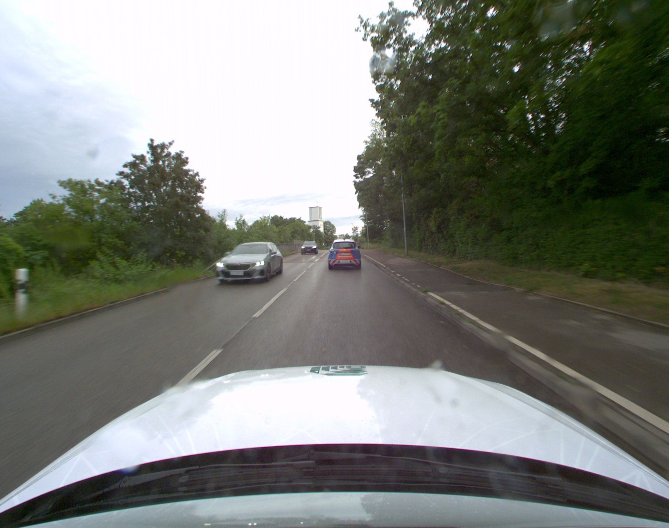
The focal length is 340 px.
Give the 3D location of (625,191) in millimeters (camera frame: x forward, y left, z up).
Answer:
(9607, -8267, 2044)

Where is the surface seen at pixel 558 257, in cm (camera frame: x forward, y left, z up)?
(1018, -665, 21)

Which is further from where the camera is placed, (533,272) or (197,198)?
(197,198)

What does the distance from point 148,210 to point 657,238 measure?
1873 cm

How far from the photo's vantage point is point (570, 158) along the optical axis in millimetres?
12325

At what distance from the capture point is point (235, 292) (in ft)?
34.0

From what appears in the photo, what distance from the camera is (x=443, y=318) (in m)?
6.67

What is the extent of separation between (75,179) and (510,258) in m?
17.6

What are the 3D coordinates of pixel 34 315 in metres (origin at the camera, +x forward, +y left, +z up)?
(6.67, 5.79, -0.96)

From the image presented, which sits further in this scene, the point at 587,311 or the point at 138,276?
the point at 138,276

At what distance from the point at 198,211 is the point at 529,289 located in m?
14.2

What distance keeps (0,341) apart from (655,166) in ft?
48.1

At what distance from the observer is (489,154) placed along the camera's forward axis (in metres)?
15.0

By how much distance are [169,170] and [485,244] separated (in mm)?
15741

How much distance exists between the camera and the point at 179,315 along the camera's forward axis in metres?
7.33

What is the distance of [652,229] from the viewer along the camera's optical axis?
23.1 ft

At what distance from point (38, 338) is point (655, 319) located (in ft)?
31.8

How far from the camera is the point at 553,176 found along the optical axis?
32.6 ft

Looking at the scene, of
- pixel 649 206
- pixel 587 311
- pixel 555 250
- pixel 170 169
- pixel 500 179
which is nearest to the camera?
pixel 587 311

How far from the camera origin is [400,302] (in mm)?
8253

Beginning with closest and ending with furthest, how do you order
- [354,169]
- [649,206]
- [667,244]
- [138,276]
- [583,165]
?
[667,244] → [649,206] → [583,165] → [138,276] → [354,169]

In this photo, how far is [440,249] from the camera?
2156 centimetres
